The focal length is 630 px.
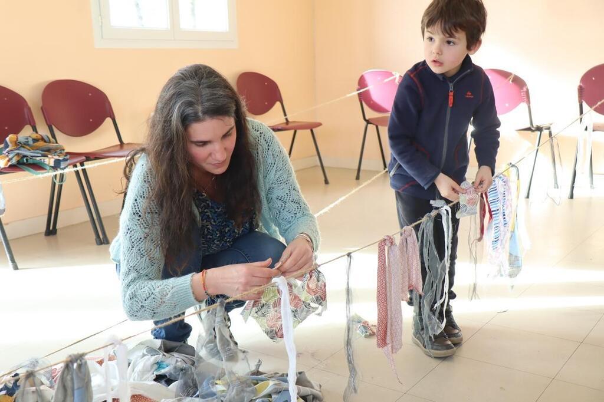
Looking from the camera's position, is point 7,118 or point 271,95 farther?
point 271,95

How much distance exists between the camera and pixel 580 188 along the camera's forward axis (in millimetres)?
4492

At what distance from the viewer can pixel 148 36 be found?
4.25m

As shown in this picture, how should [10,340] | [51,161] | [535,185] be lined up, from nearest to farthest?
1. [10,340]
2. [51,161]
3. [535,185]

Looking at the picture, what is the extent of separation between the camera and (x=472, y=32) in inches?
79.2

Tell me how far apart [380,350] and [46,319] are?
132 cm

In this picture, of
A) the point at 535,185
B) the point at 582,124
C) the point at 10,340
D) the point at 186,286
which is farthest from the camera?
the point at 535,185

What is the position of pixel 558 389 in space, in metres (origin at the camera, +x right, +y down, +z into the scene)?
(0.76, 0.56, 1.88)

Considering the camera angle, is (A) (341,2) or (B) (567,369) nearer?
(B) (567,369)

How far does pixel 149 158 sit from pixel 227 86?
27cm

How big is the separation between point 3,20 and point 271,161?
2395 mm

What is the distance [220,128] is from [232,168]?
0.25 meters

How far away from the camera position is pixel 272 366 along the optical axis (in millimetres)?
2072

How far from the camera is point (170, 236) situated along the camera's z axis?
63.7 inches

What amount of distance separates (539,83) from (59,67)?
335 centimetres

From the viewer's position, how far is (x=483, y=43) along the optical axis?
487 centimetres

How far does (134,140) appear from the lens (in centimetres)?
429

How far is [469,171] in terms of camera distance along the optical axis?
5.11 meters

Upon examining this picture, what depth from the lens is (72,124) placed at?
3805 mm

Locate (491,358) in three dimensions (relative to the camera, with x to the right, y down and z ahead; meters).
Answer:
(0.63, 0.52, 2.10)

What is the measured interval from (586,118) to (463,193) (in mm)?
2324

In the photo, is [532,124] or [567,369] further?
[532,124]

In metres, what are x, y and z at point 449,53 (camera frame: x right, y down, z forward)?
(0.47, -0.47, 2.01)
